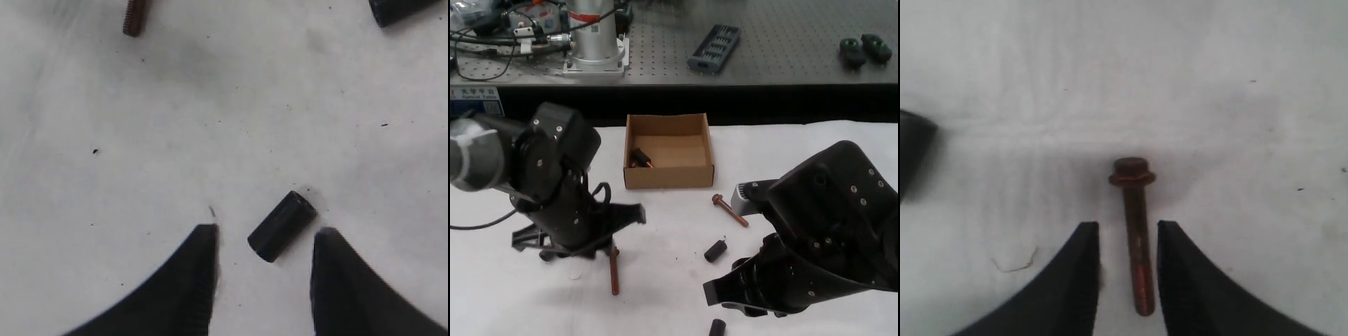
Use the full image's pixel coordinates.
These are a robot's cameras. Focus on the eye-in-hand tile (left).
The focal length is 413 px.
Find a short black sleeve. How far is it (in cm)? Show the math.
Pixel: (283, 226)
Endpoints: (256, 253), (306, 200)
Apparent size = √((306 − 256)² + (253 − 200)²) = 73 px
Actual size ≈ 3.6 cm
Distance from the camera = focal length × actual size ÷ apparent size = 413 × 3.6 ÷ 73 = 20.4 cm
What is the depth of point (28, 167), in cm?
26.5
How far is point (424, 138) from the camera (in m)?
0.198
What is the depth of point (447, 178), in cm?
19.3
